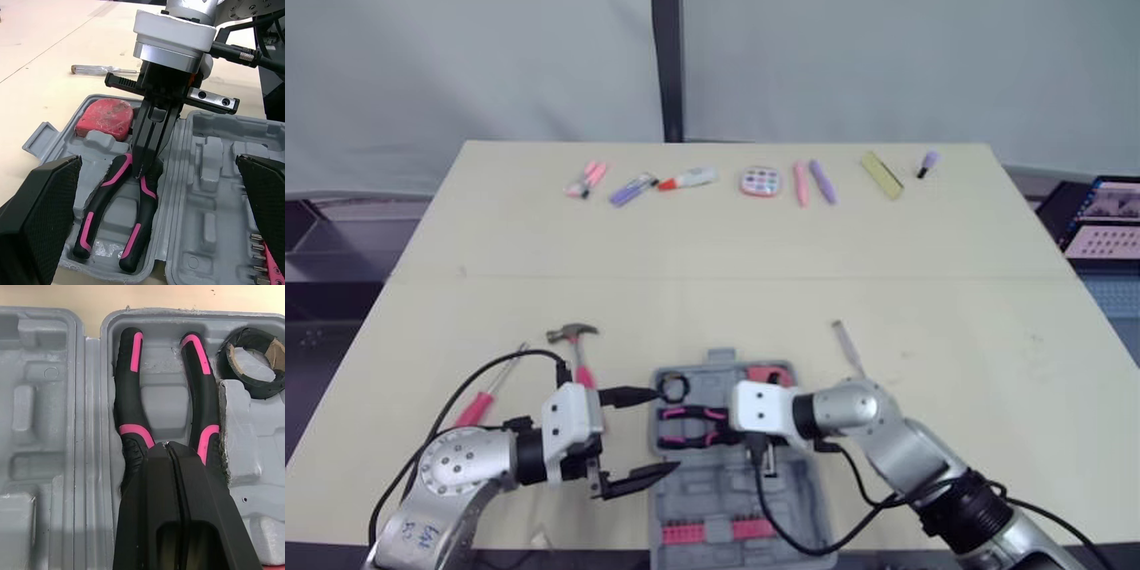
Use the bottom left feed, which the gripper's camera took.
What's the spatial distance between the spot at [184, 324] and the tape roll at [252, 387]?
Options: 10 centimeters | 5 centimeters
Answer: 5 centimeters
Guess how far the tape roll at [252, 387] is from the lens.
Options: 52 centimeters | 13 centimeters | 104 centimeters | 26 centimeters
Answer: 13 centimeters
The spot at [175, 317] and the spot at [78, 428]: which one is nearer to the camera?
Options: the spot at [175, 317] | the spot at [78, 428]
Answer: the spot at [78, 428]
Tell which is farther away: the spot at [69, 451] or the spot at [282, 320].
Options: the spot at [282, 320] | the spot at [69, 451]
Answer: the spot at [282, 320]
